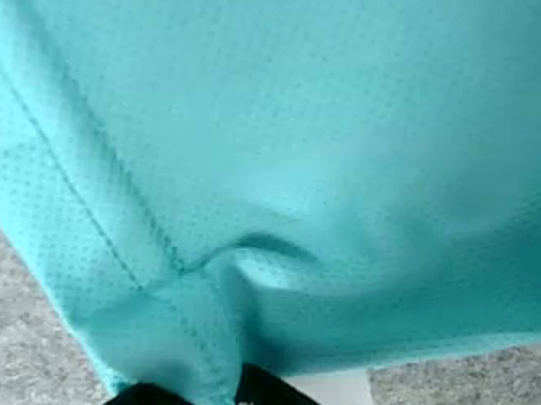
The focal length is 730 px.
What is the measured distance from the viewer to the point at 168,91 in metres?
0.104

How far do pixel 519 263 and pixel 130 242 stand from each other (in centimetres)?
6.7

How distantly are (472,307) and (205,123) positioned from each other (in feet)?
0.197

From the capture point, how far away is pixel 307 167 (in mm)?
113

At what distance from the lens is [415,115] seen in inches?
4.35

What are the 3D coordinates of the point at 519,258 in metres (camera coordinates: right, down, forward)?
(0.043, 0.010, 0.129)

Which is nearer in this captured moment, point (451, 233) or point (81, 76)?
point (81, 76)

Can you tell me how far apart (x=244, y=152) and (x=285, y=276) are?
2.5 centimetres

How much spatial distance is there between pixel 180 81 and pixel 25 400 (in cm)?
7.7

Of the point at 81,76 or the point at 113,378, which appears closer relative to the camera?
the point at 81,76

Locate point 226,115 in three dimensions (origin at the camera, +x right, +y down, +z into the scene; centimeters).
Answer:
(-0.6, -1.2, 10.7)

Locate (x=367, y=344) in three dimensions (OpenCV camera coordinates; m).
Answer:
(0.018, 0.026, 0.134)

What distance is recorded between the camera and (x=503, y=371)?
0.153 meters

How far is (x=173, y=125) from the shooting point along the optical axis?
4.22 inches

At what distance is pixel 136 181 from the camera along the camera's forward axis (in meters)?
0.112

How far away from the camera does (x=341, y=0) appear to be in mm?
100

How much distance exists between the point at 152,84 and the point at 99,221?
2.4cm

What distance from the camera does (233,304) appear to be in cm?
12.5

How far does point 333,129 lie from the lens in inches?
4.32

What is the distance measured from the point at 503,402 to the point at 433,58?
3.43 inches
